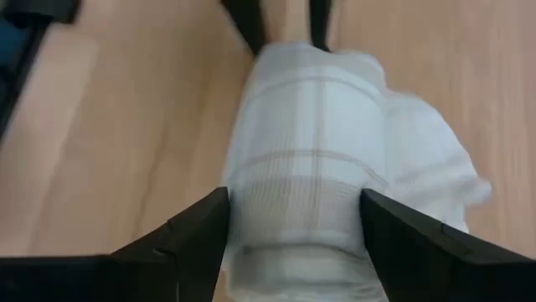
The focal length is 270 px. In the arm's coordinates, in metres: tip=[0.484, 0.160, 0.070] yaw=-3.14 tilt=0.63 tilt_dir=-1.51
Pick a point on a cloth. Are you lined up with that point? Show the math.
Cloth: pixel (336, 137)
Going straight down, the gripper lands at: (295, 198)
Error right in the picture ≈ 0.017 m
Error up in the picture ≈ 0.025 m
Picture right, in the arm's axes = (cos(yaw), sin(yaw)) = (cos(-3.14), sin(-3.14)) = (-1.000, -0.002)
Picture up, in the arm's axes = (-sin(yaw), cos(yaw)) = (0.002, -1.000)
Move = error right · picture right + error up · picture up = 0.017 · (-1.000, -0.002) + 0.025 · (0.002, -1.000) = (-0.017, -0.025) m
Target = tip + move = (0.484, 0.160) + (-0.017, -0.025) = (0.467, 0.135) m
Length of the move = √((-0.017)² + (-0.025)²) = 0.030 m
Lined up (within 0.02 m)? 0.030 ≥ 0.02, so no
